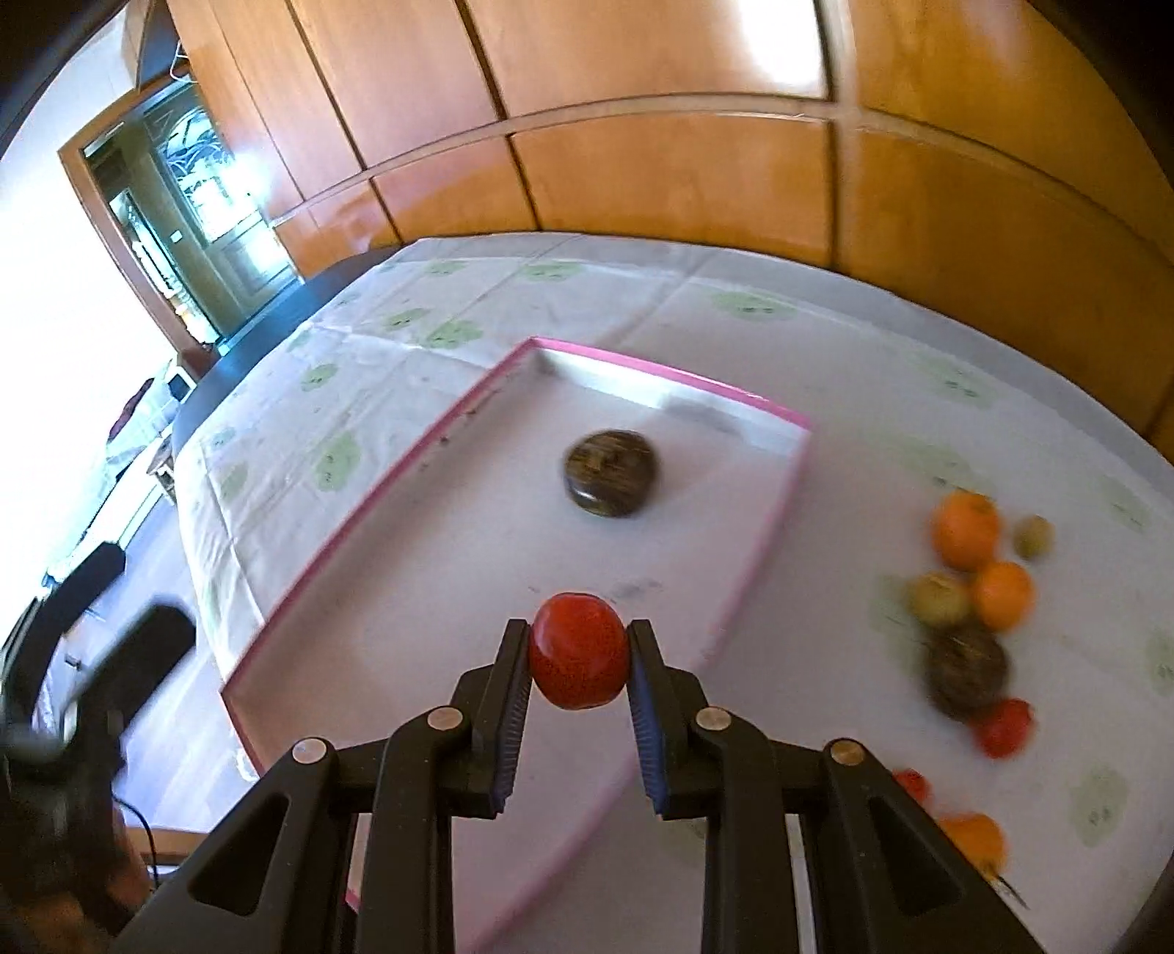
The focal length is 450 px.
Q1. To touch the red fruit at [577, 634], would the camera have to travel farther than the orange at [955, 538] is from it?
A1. no

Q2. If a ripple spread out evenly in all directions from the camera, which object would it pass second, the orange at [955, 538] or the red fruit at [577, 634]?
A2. the orange

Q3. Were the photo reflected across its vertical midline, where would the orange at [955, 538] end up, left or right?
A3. left

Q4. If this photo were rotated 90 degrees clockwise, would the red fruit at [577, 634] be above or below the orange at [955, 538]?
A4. above

